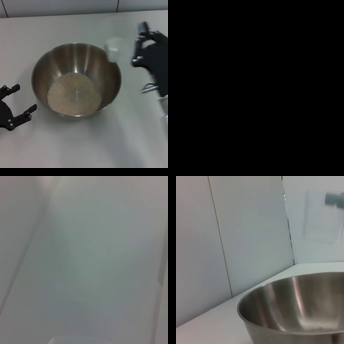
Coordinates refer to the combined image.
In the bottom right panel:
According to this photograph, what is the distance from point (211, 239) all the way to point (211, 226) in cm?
3.3

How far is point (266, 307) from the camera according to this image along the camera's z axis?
1.216 feet

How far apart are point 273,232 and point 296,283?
424 millimetres

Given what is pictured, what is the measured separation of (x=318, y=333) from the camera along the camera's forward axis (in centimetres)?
19.6

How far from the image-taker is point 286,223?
2.843 ft

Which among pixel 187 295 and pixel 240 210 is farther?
pixel 240 210

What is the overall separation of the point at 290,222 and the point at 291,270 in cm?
20.2

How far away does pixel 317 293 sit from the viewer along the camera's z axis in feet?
1.273

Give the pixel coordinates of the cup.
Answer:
(324, 218)

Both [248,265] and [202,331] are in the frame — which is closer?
[202,331]

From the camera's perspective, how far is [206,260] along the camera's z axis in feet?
1.860

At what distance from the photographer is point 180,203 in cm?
50.7

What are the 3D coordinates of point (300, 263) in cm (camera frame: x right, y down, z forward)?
(16.8, 1.4, 90.2)

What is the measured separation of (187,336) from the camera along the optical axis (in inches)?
17.12

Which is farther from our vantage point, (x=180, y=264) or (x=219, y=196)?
(x=219, y=196)

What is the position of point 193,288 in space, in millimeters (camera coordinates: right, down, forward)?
(-168, 72, 539)

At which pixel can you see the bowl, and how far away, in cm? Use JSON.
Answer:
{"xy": [310, 305], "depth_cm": 38.8}

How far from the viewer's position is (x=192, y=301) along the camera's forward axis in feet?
1.763

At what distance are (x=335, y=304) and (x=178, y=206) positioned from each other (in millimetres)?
401
